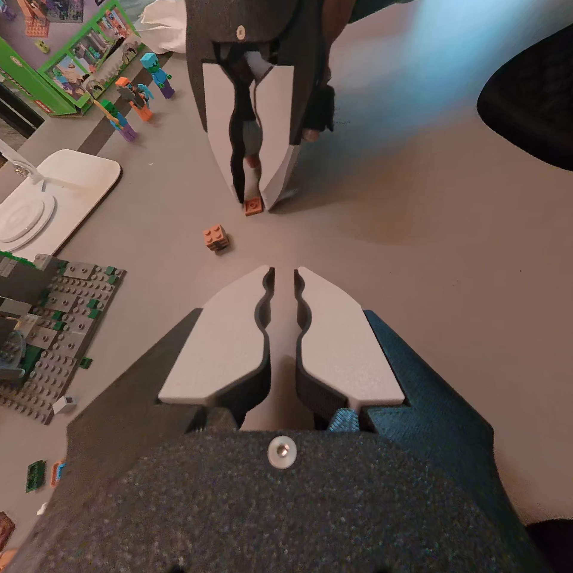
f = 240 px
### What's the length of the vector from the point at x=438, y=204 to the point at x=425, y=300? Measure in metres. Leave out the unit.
0.076

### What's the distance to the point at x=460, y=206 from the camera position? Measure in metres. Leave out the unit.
0.169

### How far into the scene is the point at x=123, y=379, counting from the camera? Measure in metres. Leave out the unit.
0.067

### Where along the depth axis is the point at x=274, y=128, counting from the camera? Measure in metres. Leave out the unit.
0.163

